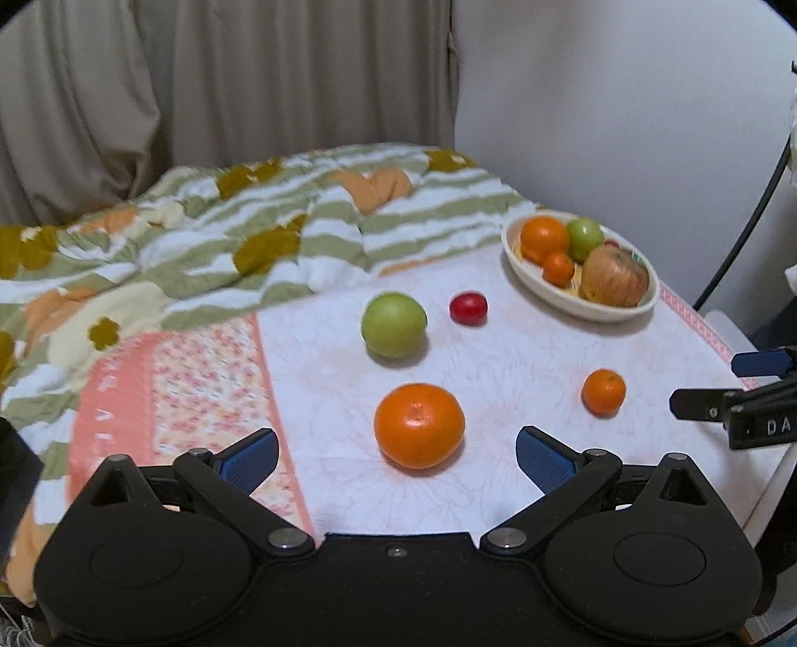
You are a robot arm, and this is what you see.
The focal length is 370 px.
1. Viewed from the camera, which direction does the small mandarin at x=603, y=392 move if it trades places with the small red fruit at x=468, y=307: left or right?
left
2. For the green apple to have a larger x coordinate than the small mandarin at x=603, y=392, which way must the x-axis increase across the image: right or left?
left
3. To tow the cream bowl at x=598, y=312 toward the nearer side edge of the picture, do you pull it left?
no
